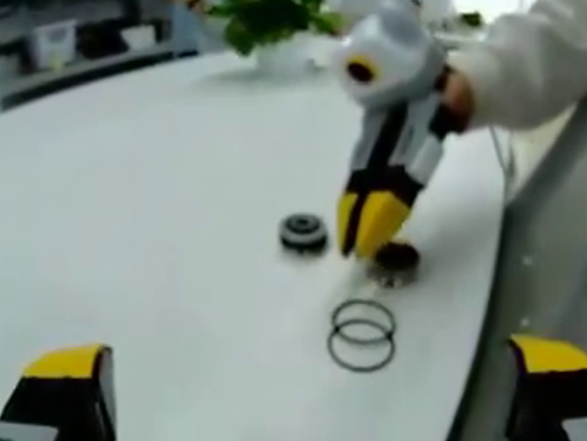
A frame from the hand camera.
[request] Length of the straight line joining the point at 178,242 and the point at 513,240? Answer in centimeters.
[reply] 33.2 cm
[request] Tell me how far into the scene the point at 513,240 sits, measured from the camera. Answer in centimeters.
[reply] 33.7 cm
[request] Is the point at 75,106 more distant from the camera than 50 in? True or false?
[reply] false
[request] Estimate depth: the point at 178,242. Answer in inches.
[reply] 12.8 in
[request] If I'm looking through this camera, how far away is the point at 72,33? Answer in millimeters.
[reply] 1791 mm
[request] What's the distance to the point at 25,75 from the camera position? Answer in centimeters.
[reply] 188.0 cm
